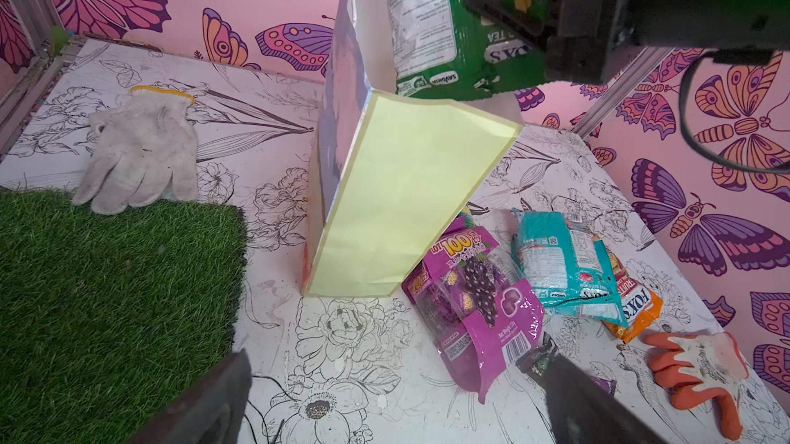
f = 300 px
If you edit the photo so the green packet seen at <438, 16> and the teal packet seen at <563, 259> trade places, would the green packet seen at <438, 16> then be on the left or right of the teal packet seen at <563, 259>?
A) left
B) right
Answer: B) right
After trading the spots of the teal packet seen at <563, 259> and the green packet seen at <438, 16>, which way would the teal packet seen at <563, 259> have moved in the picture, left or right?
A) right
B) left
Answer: B) left
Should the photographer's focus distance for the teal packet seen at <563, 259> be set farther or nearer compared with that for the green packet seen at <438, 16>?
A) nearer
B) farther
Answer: B) farther
